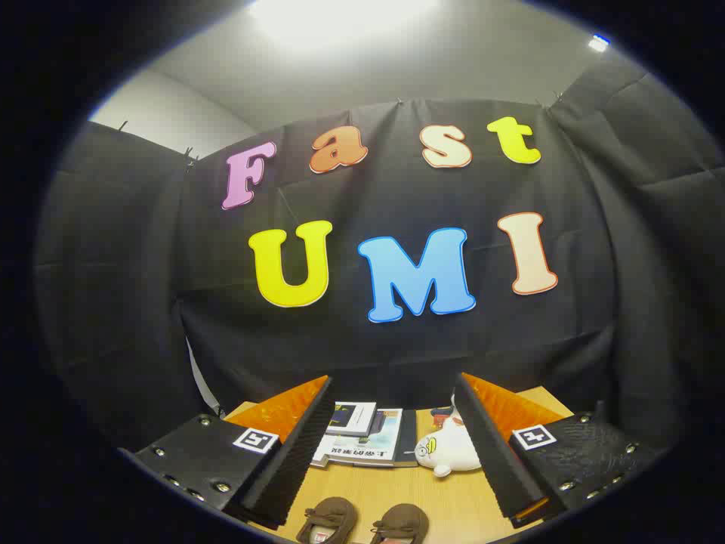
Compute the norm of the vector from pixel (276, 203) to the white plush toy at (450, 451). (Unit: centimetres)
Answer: 106.0 cm
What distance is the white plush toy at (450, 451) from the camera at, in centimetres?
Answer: 34.1 cm
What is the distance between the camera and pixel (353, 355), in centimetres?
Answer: 79.2 cm
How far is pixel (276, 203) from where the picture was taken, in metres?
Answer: 0.926 m
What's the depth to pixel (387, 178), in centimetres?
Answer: 83.2 cm
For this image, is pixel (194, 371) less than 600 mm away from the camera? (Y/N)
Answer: N
